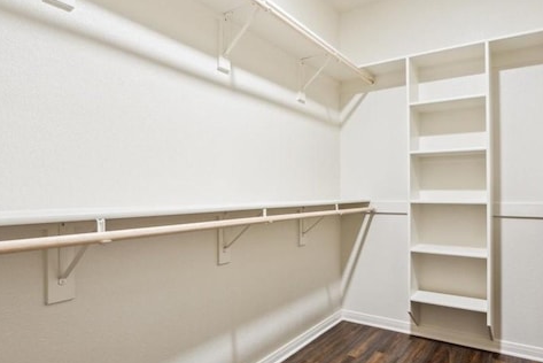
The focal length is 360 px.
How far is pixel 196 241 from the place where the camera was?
5.65ft

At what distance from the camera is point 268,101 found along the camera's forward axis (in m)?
2.24

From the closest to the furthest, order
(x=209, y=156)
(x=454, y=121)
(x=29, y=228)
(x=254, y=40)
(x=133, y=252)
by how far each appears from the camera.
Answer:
1. (x=29, y=228)
2. (x=133, y=252)
3. (x=209, y=156)
4. (x=254, y=40)
5. (x=454, y=121)

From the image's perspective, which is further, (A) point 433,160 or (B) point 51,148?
(A) point 433,160

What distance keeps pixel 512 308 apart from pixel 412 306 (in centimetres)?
62

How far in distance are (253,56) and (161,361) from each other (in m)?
1.65

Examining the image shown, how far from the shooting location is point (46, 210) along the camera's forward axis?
3.72 feet

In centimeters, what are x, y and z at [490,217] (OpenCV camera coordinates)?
(140, 23, 222)

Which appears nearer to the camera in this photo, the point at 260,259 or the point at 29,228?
the point at 29,228

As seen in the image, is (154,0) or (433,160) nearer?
(154,0)

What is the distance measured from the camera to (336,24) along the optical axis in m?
3.06

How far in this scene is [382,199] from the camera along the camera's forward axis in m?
2.81

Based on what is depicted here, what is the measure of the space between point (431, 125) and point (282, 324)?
5.74ft

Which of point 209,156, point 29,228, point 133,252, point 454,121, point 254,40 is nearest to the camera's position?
point 29,228

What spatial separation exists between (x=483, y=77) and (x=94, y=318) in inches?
104

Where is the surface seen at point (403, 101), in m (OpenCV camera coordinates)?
(1.02, -0.61, 2.76)

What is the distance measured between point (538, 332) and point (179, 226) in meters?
2.34

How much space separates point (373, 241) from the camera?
284 cm

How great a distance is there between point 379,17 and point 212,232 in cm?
221

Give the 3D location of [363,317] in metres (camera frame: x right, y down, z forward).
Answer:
(0.75, 1.11, 2.84)

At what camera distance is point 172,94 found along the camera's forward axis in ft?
5.41

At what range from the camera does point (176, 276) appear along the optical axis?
162 centimetres

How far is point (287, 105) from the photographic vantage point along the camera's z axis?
7.94 feet
